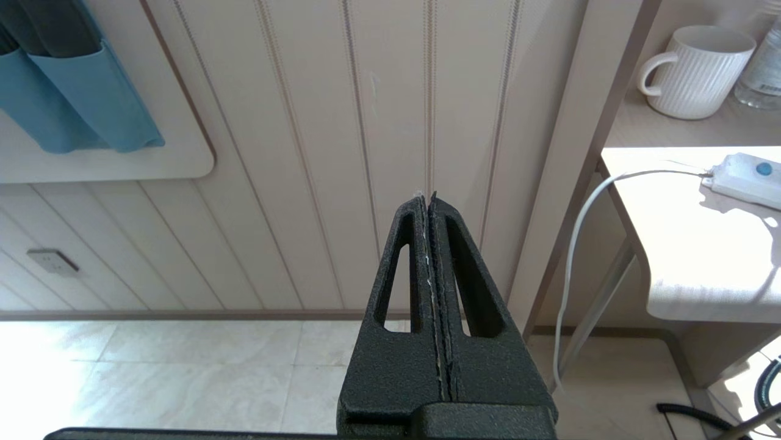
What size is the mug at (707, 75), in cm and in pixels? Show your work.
Physical span ~ 9.4 cm
Endpoints: (667, 51), (730, 89)
Span in the image = sqrt((730 - 667)**2 + (89 - 51)**2) = 74 px
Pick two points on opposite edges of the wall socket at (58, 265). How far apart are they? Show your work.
Physical span ~ 10.2 cm
Endpoints: (39, 249), (71, 276)
Span in the image = sqrt((71 - 39)**2 + (276 - 249)**2) = 42 px
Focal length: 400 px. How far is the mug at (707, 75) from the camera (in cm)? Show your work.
Depth = focal length * physical span / span in the image = 400 * 9.4 / 74 = 50.8 cm
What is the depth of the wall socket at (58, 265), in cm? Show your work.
Depth = focal length * physical span / span in the image = 400 * 10.2 / 42 = 97.1 cm
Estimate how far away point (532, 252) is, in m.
0.786
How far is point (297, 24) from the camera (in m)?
0.568
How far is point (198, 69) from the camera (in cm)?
61.7
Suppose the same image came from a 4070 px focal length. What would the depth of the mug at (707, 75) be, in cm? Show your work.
Depth = focal length * physical span / span in the image = 4070 * 9.4 / 74 = 517.0 cm
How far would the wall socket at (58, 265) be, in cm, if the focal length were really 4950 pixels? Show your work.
Depth = focal length * physical span / span in the image = 4950 * 10.2 / 42 = 1202.1 cm
